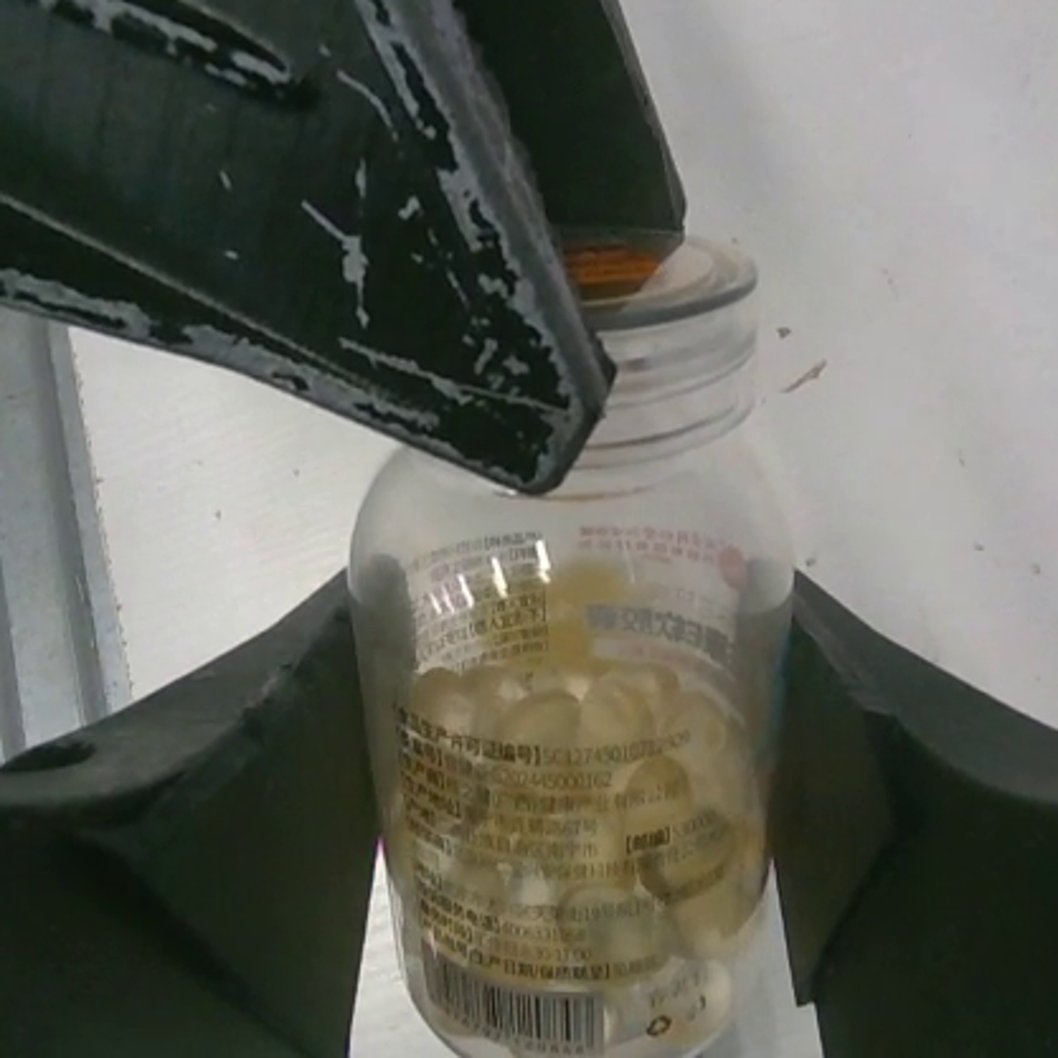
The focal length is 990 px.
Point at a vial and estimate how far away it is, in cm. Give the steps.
Location: (569, 650)
Edges: (359, 649), (782, 649)
Size in the image = 782 - 359 = 423 px
True size ~ 4.8 cm
Depth = focal length * true size / size in the image = 990 * 4.8 / 423 = 11.2 cm
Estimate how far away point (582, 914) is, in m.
0.107
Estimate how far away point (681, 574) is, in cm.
10.4
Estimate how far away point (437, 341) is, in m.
0.077
